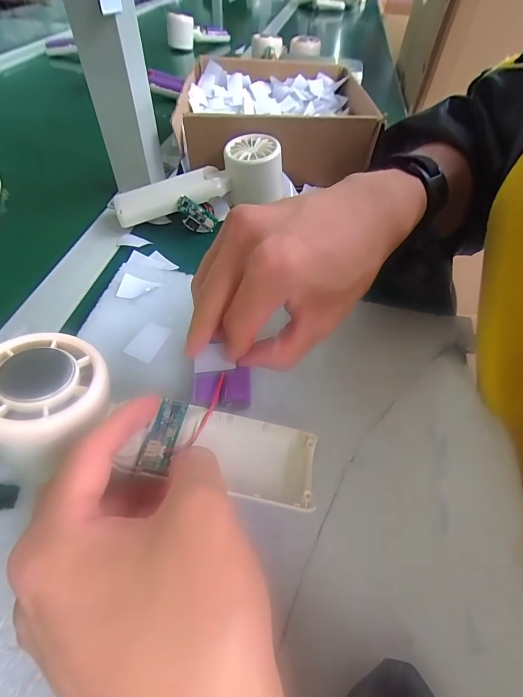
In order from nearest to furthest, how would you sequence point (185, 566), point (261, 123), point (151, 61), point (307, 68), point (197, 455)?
point (185, 566), point (197, 455), point (261, 123), point (307, 68), point (151, 61)

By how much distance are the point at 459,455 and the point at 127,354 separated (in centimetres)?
21.4

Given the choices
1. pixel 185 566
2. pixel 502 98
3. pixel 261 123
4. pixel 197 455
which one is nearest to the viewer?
pixel 185 566

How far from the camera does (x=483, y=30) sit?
516 millimetres

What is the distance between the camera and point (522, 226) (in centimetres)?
20.2

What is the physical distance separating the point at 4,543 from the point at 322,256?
0.198 m

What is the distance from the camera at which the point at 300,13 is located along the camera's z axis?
131.1cm

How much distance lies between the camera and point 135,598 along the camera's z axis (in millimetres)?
93

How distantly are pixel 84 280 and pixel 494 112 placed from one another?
0.345m

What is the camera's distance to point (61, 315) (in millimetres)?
265

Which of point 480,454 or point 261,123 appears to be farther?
point 261,123

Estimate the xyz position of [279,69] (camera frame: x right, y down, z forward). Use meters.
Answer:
(0.026, -0.387, 0.473)

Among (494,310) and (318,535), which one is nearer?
(318,535)

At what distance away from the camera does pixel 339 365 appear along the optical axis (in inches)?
8.92

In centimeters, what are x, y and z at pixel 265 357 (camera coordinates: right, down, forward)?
(0.2, 0.5, 18.7)

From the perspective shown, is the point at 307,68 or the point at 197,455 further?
the point at 307,68

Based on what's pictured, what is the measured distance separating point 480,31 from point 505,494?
67.9cm

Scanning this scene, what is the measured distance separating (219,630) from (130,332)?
0.191m

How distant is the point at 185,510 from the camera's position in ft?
0.371

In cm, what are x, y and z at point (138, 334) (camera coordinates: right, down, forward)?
(-8.6, -1.0, 23.9)

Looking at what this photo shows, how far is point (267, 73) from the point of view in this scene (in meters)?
0.459

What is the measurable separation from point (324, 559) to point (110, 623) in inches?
4.16

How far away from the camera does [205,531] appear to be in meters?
0.110
